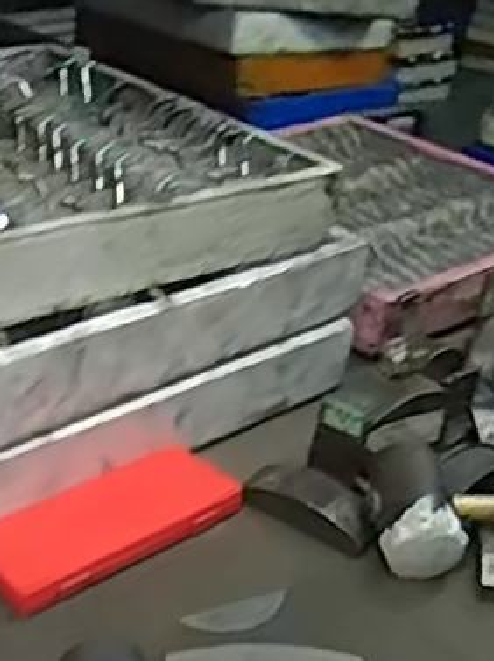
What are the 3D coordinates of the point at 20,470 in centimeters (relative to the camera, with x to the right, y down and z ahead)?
(-20.0, 12.4, 86.1)

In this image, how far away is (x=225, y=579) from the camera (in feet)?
2.766

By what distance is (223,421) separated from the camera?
103.7 centimetres

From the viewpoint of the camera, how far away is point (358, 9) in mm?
2346

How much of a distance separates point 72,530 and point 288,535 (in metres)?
0.196

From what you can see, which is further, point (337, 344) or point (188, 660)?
point (337, 344)

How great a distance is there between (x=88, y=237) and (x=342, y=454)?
1.124 feet

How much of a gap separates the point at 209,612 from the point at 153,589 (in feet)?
0.165

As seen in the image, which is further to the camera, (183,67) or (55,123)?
(183,67)

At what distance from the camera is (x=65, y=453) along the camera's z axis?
2.961 ft

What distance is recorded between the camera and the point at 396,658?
807 millimetres

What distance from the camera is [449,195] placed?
5.536 ft

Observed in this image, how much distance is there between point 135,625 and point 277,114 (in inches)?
66.20

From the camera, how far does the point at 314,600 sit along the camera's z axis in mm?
843

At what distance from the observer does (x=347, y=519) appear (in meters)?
0.940

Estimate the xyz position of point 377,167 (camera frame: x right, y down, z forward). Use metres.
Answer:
(0.223, -0.279, 1.791)

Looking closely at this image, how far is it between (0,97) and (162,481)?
500 millimetres

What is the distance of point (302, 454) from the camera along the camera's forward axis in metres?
1.031

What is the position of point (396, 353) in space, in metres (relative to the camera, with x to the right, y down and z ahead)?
(0.163, 0.026, 1.120)

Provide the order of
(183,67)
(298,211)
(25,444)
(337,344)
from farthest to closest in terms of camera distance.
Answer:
(183,67), (337,344), (298,211), (25,444)

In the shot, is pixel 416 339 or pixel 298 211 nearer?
pixel 298 211

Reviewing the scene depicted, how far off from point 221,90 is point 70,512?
1.568 meters

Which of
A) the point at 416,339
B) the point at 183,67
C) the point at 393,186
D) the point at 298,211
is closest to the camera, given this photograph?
the point at 298,211
